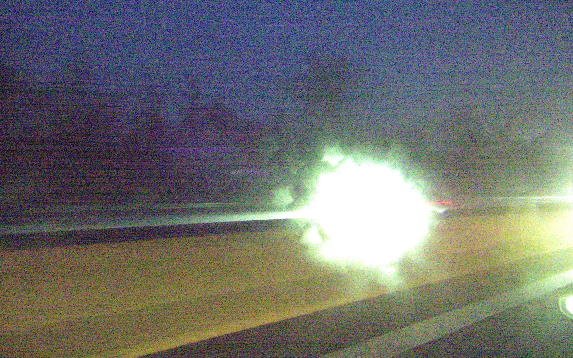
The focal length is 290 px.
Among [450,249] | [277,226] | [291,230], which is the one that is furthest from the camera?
[450,249]

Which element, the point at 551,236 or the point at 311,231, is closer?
the point at 311,231

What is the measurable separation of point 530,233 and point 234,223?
6.87 m

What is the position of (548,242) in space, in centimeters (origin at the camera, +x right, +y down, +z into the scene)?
(616, 139, 696)

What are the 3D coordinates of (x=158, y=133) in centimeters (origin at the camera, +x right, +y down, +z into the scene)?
(-2548, -887, 5725)

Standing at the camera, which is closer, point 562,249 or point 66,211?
point 562,249

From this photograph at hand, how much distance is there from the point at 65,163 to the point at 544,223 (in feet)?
184

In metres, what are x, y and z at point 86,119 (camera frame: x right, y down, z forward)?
(-41.93, -12.39, 61.12)

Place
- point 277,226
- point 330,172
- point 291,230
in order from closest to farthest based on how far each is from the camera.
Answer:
point 291,230 < point 277,226 < point 330,172

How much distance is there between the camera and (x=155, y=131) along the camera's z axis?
57.1 metres

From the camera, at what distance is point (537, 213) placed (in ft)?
23.1

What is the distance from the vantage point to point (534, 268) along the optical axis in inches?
208

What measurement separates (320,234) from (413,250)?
1795mm

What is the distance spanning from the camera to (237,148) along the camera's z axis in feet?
197

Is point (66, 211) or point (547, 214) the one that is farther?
point (66, 211)

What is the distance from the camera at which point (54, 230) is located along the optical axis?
3.84 metres

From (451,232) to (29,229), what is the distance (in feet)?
21.0

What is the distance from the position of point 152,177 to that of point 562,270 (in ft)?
201

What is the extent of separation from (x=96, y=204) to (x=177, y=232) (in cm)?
1804

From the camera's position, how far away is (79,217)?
17.5m

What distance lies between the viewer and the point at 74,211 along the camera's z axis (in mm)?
17569

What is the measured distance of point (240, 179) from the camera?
60.7 m

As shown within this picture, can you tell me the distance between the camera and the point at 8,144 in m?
39.4
